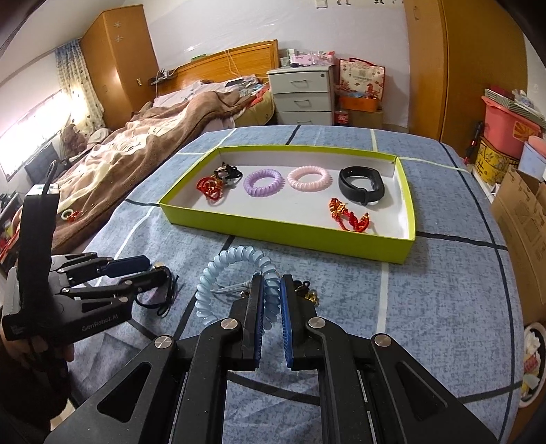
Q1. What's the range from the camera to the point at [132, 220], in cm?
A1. Looks like 27.4 cm.

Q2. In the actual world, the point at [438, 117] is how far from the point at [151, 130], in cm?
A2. Looks like 152.4 cm.

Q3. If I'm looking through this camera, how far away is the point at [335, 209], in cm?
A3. 21.7 cm from the camera.

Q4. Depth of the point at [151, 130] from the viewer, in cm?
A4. That's 99.7 cm.

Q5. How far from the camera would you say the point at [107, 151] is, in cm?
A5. About 98.9 cm.

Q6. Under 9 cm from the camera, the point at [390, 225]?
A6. No.

